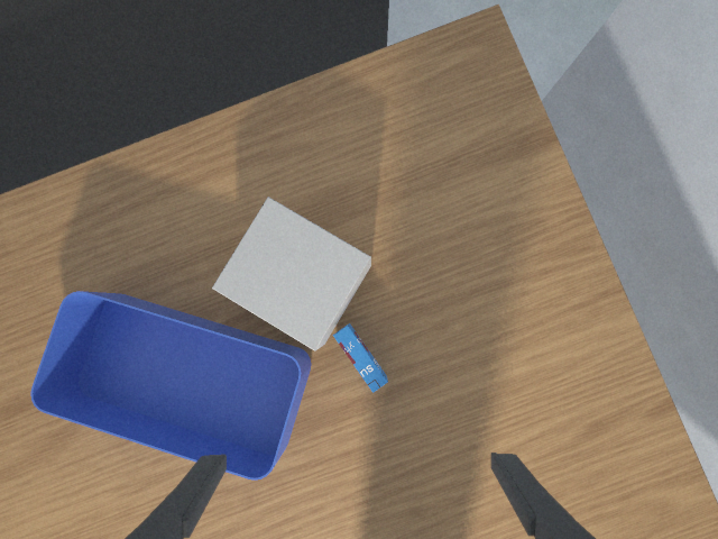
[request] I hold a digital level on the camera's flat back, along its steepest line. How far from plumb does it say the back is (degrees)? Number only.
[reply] 85
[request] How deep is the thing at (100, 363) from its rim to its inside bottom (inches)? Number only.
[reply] 2.4
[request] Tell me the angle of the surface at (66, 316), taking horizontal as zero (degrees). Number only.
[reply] 90
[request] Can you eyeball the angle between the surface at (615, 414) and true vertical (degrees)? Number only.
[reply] 90
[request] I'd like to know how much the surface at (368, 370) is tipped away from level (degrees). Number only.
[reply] 1
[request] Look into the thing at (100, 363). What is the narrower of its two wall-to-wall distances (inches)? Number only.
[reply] 4.2
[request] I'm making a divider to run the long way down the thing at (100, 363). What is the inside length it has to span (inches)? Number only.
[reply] 8.7
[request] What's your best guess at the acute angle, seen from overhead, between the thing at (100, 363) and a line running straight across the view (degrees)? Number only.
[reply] 17
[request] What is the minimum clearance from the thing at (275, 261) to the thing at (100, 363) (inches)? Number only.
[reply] 0.6
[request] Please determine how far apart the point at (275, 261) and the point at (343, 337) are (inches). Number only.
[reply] 3.7
